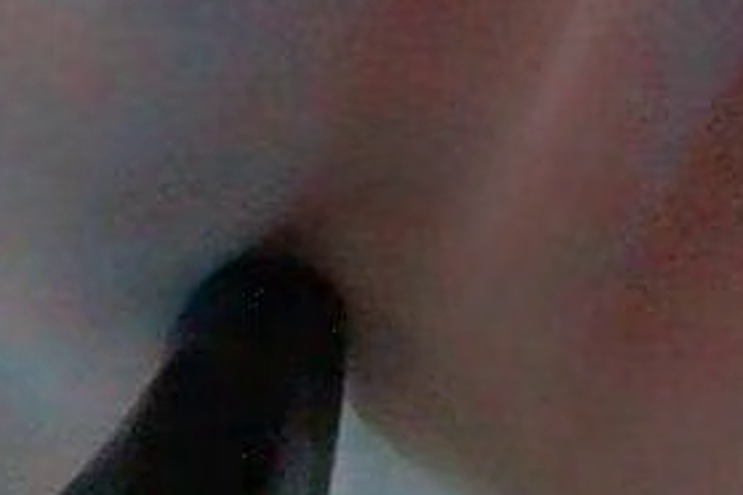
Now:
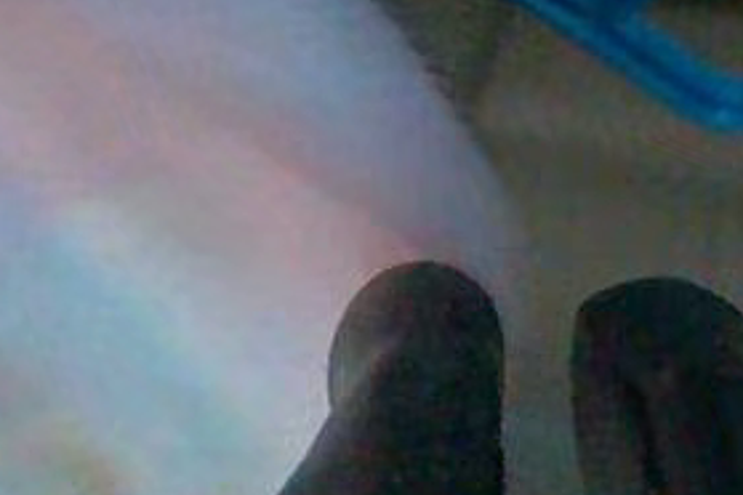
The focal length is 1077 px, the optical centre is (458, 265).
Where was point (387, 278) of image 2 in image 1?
moved
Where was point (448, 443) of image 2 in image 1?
on the gripper
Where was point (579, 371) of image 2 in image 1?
on the gripper
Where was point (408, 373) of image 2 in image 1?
on the gripper
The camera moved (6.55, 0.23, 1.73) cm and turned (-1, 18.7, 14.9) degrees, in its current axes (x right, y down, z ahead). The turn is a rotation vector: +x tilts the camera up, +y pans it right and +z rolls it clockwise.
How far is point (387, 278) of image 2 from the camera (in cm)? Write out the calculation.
Same point in image 1: it moved, so can't triangulate
Depth by eye ~ 8.8 cm
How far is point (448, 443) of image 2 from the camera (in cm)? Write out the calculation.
Same point in image 1: it moves with the camera, so can't triangulate
Depth by eye ~ 6.9 cm
